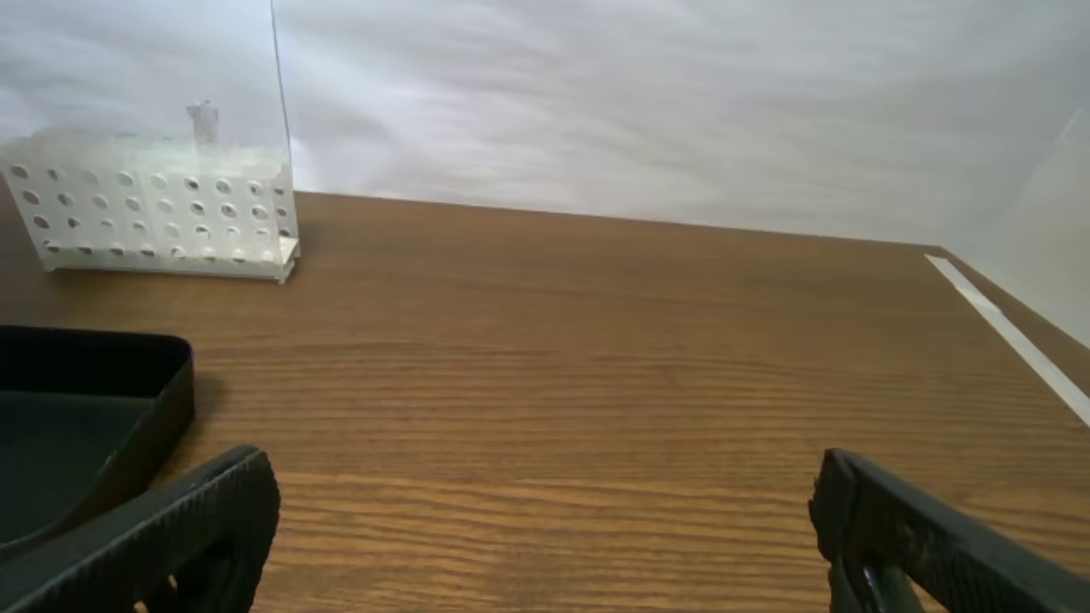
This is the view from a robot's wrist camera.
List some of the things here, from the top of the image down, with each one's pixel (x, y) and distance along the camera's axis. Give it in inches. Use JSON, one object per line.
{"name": "white perforated basket", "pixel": [164, 206], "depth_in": 16.2}
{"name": "black plastic tray", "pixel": [87, 419], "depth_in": 12.1}

